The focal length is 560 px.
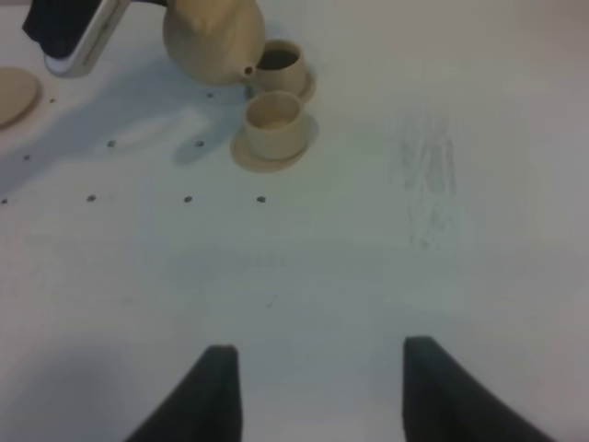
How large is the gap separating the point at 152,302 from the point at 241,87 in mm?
260

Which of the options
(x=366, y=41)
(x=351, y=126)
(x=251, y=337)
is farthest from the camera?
(x=366, y=41)

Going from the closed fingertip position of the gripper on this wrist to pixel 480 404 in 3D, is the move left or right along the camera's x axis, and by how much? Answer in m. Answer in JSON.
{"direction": "right", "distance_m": 0.026}

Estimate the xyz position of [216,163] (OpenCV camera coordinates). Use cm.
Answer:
(-7.2, -5.3, 50.6)

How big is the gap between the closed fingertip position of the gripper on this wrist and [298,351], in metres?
0.258

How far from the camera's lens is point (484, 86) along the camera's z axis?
53.0 centimetres

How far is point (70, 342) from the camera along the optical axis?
39.9 cm

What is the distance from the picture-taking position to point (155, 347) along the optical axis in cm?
38.8

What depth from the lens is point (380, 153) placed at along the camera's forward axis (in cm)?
48.7

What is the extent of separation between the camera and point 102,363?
38.5 cm

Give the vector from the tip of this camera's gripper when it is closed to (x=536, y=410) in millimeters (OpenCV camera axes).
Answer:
(137, 80, 210)

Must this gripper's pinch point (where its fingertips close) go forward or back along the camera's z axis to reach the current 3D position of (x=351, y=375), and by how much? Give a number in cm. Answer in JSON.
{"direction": "forward", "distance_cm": 23.6}

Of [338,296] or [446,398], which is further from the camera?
[338,296]

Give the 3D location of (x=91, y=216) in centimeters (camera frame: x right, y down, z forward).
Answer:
(-17.4, -0.4, 47.9)

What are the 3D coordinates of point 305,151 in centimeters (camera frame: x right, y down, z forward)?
(0.8, -6.3, 50.2)

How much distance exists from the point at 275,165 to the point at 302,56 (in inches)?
4.48

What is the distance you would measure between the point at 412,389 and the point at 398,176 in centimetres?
37.2

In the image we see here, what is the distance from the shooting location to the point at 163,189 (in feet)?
1.616

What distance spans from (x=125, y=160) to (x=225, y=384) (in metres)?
0.456

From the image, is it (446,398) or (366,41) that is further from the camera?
(366,41)

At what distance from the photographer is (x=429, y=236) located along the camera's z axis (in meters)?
0.422

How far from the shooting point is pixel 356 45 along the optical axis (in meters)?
0.600

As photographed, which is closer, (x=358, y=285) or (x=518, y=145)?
(x=358, y=285)

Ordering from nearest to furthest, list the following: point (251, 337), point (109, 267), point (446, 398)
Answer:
point (446, 398) < point (251, 337) < point (109, 267)

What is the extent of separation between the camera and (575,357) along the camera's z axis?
0.349 m

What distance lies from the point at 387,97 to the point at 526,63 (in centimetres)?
14.0

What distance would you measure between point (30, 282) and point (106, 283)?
0.061 metres
